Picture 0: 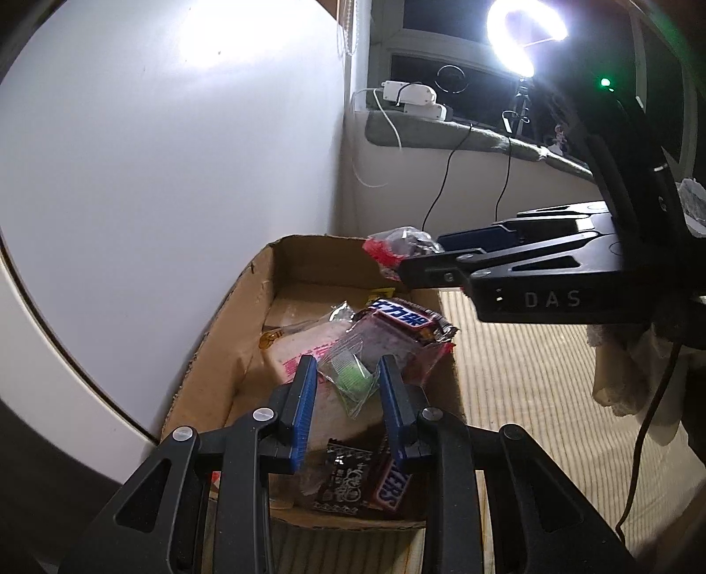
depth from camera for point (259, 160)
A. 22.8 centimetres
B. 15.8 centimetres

A

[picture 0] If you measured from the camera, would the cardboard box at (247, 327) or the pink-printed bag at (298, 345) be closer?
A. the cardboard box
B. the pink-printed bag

B

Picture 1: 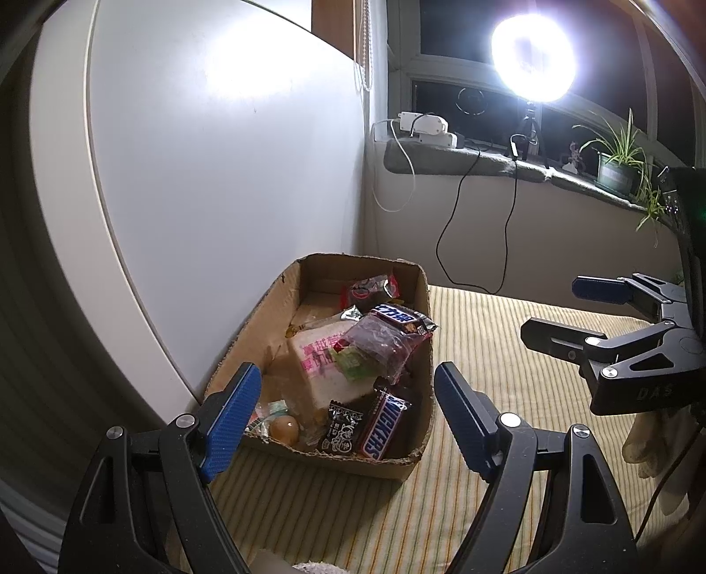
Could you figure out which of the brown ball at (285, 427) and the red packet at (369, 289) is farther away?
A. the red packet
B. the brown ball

A

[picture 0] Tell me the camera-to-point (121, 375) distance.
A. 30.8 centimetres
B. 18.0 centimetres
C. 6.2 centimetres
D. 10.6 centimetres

D

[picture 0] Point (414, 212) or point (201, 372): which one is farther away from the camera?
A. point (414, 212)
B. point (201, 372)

A

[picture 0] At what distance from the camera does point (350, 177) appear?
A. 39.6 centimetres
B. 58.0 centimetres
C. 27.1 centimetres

B

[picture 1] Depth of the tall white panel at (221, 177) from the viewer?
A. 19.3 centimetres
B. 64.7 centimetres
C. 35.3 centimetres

A

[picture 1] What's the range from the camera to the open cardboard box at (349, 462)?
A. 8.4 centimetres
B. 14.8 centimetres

B

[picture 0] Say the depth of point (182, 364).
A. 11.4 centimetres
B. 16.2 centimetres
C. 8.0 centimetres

B

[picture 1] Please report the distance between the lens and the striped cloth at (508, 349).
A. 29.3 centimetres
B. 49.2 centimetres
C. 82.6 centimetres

A

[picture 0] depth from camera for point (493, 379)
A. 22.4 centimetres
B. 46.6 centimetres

A

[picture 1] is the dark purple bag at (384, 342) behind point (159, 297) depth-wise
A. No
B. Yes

B

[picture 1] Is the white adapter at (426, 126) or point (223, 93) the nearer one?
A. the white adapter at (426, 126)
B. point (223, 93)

B

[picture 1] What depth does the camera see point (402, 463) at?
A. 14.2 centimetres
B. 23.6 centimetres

A

